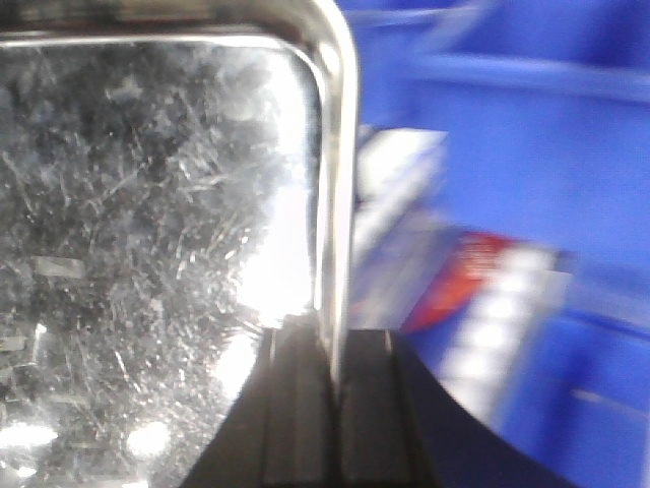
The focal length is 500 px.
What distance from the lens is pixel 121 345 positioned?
165 millimetres

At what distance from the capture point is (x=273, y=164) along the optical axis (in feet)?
0.520

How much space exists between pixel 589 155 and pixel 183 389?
35.0 centimetres

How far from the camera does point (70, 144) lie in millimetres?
162

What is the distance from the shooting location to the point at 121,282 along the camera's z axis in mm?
164

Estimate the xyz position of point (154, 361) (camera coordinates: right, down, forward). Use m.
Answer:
(-0.055, 0.043, 0.163)

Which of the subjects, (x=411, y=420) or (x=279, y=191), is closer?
(x=411, y=420)

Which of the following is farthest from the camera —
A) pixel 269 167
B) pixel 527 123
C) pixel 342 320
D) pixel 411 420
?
pixel 527 123

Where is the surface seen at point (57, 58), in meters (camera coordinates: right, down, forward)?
(-0.083, -0.053, 0.158)

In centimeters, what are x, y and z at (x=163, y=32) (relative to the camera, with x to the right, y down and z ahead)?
(-5.0, -6.0, 15.6)

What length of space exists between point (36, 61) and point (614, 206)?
1.325 ft

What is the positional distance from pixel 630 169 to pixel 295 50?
320mm

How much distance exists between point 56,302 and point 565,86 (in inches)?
13.71

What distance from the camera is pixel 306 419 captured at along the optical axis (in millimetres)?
86

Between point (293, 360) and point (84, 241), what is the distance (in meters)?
0.097

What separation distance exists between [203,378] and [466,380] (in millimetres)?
320

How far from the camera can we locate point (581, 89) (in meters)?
0.356

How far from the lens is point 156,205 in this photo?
163 mm

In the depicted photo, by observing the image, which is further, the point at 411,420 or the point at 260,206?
the point at 260,206

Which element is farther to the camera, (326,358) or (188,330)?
(188,330)

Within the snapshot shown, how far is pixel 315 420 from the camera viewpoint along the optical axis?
86 mm

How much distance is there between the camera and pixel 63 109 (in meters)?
0.161

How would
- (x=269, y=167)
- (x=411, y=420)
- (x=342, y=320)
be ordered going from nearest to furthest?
(x=411, y=420) → (x=342, y=320) → (x=269, y=167)
